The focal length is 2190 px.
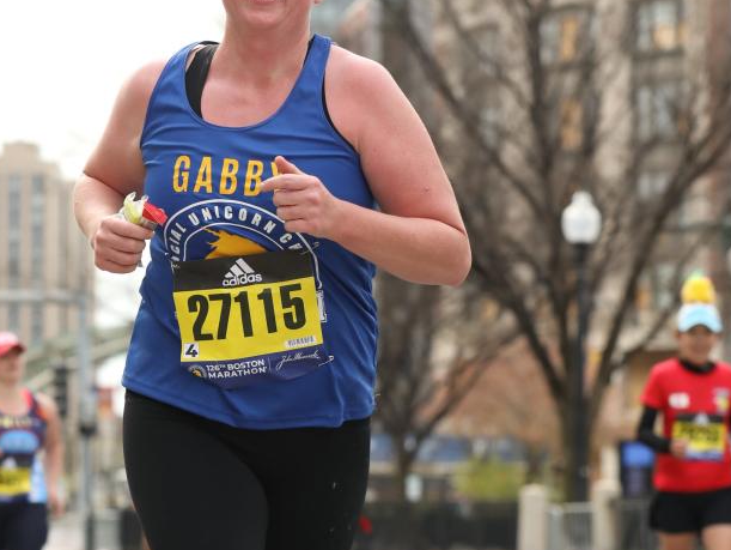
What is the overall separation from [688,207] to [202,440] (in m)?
49.2

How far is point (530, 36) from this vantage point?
1171 inches

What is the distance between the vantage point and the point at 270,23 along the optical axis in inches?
177

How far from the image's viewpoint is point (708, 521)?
10.9m

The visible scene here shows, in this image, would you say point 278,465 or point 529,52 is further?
point 529,52

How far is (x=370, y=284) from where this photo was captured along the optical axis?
4603 mm

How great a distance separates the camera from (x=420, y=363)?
138 ft

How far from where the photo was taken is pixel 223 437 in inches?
175

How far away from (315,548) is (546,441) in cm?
5946

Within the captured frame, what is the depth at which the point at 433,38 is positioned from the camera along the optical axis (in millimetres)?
45330

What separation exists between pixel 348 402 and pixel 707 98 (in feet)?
88.3

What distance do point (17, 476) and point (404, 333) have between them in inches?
1116

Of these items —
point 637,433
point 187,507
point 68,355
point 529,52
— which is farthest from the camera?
point 68,355

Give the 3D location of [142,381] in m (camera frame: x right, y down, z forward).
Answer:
(-0.46, 0.22, 4.52)

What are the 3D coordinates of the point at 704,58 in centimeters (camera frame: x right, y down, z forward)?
(472, -302, 3070)

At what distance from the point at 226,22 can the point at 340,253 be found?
64 centimetres

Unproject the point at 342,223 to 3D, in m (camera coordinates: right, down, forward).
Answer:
(-0.04, -0.10, 4.24)

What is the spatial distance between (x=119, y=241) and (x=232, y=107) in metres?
0.42

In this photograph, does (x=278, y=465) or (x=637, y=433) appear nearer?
(x=278, y=465)

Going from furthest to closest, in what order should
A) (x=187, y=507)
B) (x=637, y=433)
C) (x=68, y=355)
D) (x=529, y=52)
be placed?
(x=68, y=355) > (x=529, y=52) > (x=637, y=433) > (x=187, y=507)

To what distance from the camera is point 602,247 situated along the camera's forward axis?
31.9m

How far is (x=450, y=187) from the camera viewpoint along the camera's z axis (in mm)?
4741

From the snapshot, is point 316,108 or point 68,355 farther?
point 68,355
